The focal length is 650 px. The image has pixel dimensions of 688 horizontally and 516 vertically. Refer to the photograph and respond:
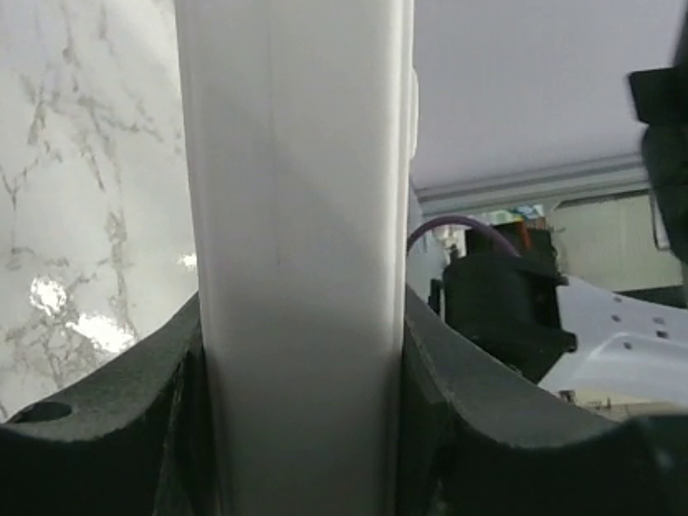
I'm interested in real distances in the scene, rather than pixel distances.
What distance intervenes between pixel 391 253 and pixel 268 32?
0.109ft

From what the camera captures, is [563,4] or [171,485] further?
[563,4]

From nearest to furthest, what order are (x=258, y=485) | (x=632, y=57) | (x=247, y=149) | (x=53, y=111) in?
(x=247, y=149) → (x=258, y=485) → (x=53, y=111) → (x=632, y=57)

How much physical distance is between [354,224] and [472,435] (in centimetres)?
3.1

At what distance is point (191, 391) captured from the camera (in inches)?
3.64

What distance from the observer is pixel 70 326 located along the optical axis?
0.230 metres

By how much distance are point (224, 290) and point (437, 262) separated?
0.779m

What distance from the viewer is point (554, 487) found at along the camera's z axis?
0.158 ft

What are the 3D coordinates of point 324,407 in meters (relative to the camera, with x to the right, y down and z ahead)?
(-0.003, 0.022, 0.096)

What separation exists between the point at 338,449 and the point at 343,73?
5.7 centimetres

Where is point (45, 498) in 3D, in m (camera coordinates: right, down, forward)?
(-0.022, 0.018, 0.049)

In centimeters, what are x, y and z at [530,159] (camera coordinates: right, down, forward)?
(21.9, -11.7, 76.9)

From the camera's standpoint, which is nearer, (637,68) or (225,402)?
(225,402)

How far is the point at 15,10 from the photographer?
21.9 centimetres

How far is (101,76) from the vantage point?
0.261 metres

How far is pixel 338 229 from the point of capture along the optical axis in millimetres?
83

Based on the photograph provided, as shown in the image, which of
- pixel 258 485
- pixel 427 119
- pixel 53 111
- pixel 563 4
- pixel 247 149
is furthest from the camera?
pixel 427 119

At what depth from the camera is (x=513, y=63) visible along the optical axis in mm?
636

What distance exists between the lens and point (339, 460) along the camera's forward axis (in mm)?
101

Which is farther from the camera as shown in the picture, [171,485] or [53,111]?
[53,111]

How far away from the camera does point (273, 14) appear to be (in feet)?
0.227

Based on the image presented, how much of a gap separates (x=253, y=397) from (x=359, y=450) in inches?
0.73
